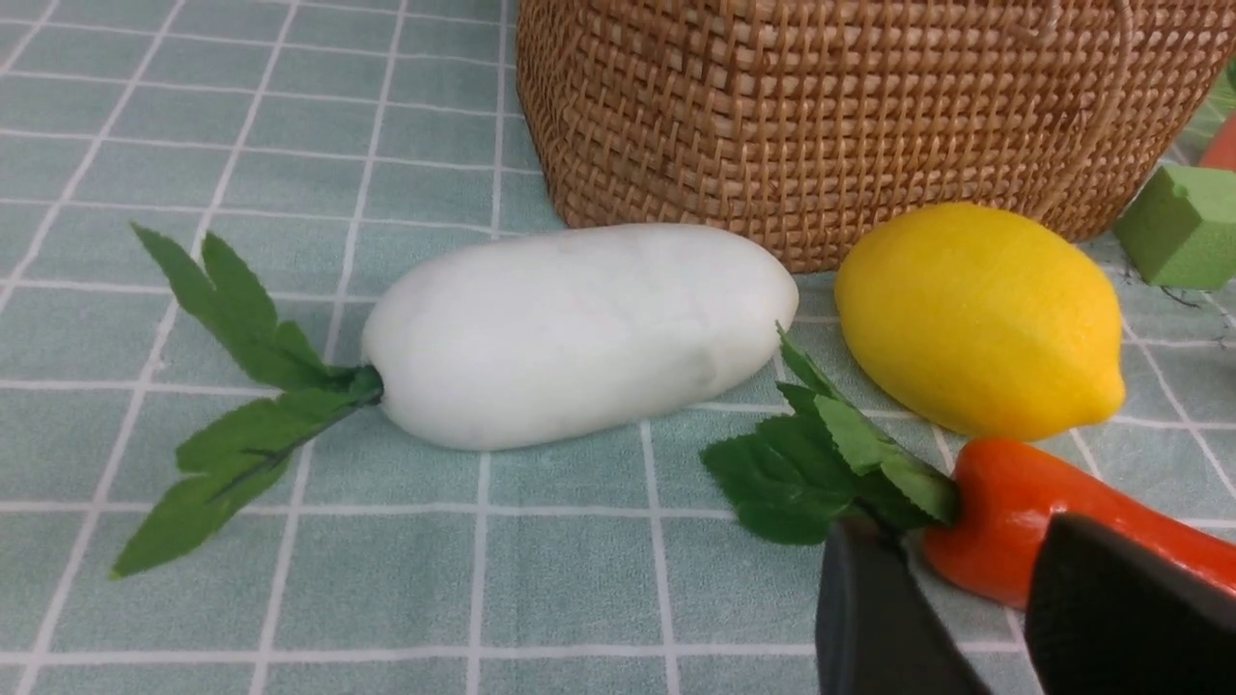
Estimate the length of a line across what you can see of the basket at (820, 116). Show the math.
Real span: about 24.6 cm
Opposite edges: (531, 136), (1175, 136)
Apparent span = 1175 - 531 = 644 px
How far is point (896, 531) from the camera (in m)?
0.24
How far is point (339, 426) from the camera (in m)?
0.24
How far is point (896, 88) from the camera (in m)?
0.28
